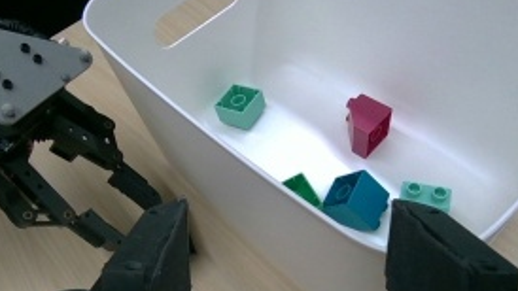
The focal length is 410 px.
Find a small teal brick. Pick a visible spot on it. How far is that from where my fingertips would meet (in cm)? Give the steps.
Where the fingertips would meet: at (285, 225), depth ~ 11.2 cm
Small teal brick: at (358, 197), depth ~ 28.1 cm
Forward = object depth - fingertip depth = 28.1 - 11.2 = 16.9 cm
Right of the fingertips ~ 6.3 cm
Down from the fingertips ~ -1.0 cm
Straight-line distance = sqrt(forward**2 + right**2 + down**2) = sqrt(16.9**2 + 6.3**2 + (-1.0)**2) = 18.1 cm
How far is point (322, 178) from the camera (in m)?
0.33
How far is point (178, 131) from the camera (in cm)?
22.0
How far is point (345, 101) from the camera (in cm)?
36.4
